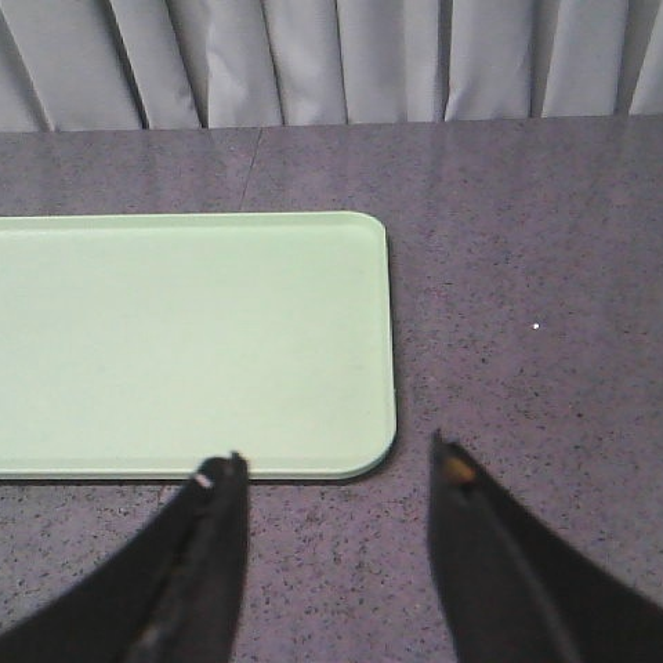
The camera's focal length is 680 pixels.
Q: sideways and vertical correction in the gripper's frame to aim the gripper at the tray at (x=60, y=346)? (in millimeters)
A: Left by 182 mm; down by 110 mm.
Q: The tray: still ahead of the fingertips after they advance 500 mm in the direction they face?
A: No.
